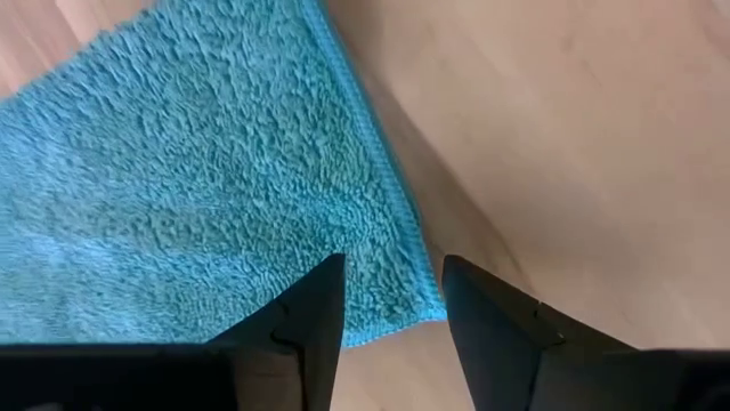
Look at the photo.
Input: distance from the surface at column 670, row 395 to the surface at column 654, row 258 (m)? Digits only.
Output: 0.086
Input: If you measured from the camera, how much farther would the surface at column 15, row 175 be than the surface at column 670, row 395 (m)? Digits only.
Output: 0.129
Input: Please identify which of the surface at column 211, row 112 and the surface at column 654, row 258 is nearest the camera.
Output: surface at column 654, row 258
Input: Tell me which of the surface at column 124, row 125 and the surface at column 616, row 119 is more distant from the lens.
Output: surface at column 124, row 125
Input: From the camera, how far is the surface at column 339, row 222 (m)? Digits only.
Output: 0.128
Input: how far between the surface at column 211, row 112 and the surface at column 15, row 175
(Unit: m) Digits only.
Output: 0.108
